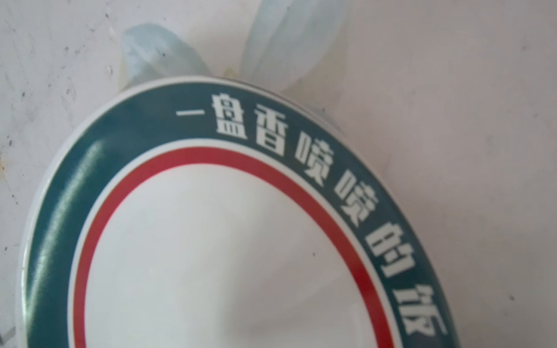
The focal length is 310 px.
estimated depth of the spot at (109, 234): 133 mm.
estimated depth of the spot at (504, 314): 77 mm.
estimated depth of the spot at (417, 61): 94 mm.
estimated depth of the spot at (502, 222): 80 mm.
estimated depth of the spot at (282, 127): 87 mm.
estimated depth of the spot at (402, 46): 96 mm.
